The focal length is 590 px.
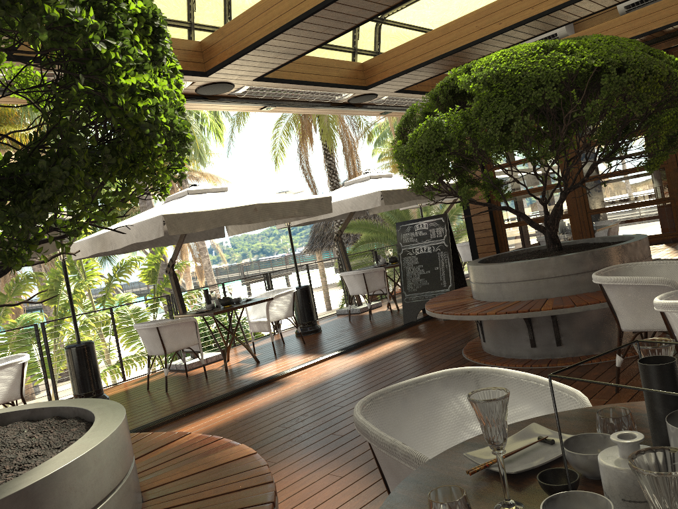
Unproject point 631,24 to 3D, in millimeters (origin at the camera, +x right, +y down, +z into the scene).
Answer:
(3412, -2555, 6852)

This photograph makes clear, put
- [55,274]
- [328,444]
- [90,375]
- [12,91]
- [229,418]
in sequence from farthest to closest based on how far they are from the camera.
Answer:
1. [55,274]
2. [90,375]
3. [229,418]
4. [328,444]
5. [12,91]

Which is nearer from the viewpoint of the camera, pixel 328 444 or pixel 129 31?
pixel 129 31

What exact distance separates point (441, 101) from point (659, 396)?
15.2 ft

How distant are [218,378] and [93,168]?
18.0ft

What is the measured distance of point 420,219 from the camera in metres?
8.16

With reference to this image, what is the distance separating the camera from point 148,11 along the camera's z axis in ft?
5.45

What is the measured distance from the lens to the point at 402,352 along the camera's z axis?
626 centimetres

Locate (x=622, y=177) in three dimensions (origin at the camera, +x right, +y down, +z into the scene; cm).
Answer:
(373, -86, 771)

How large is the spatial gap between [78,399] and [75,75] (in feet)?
5.31

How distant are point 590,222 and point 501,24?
3.58 meters

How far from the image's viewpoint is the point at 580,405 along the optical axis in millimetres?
1714

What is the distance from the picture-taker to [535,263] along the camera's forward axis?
4.86m

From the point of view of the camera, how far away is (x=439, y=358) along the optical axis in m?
5.70

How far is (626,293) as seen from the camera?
3649 millimetres

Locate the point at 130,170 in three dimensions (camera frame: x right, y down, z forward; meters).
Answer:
(-0.61, -0.21, 1.71)

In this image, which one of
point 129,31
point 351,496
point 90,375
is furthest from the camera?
point 90,375

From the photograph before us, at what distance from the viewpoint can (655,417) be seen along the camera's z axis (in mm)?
1065

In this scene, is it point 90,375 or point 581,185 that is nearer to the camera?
point 581,185

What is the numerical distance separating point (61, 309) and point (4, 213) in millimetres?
11388

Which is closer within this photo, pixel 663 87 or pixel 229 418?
pixel 663 87

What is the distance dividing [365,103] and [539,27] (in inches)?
97.9

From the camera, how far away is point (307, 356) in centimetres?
707
